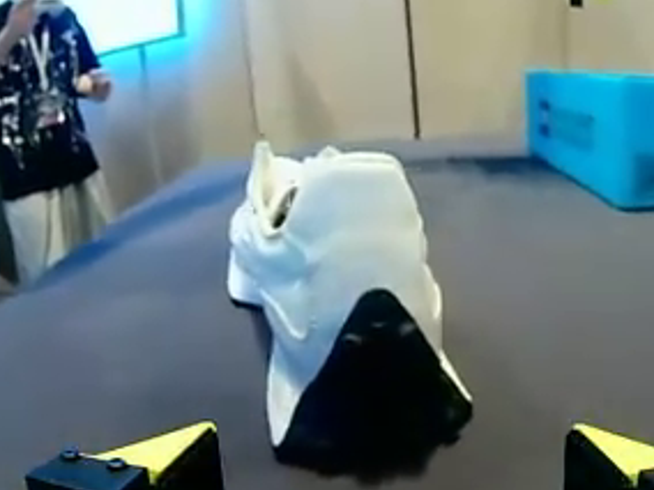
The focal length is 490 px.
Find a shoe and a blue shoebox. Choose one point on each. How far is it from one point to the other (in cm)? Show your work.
Shoe: at (325, 226), depth: about 16.4 cm
Blue shoebox: at (652, 141), depth: about 44.8 cm
Offset across the image: about 31.4 cm
Depth offset = 44.8 - 16.4 = 28.4 cm
Straight-line distance = sqrt(offset across the image^2 + depth offset^2) = sqrt(31.4^2 + 28.4^2) = 42.3 cm
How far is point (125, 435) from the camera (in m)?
0.21
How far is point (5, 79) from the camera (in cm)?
96.5
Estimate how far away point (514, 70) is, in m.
1.77
